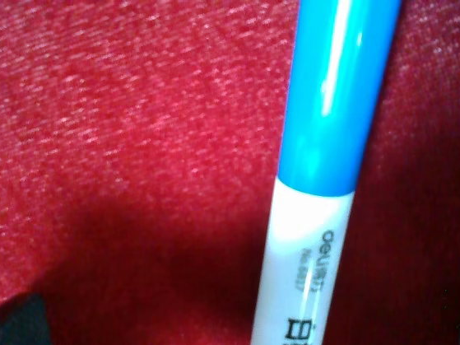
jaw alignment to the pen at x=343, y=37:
right by 1 inch, then up by 3 inches
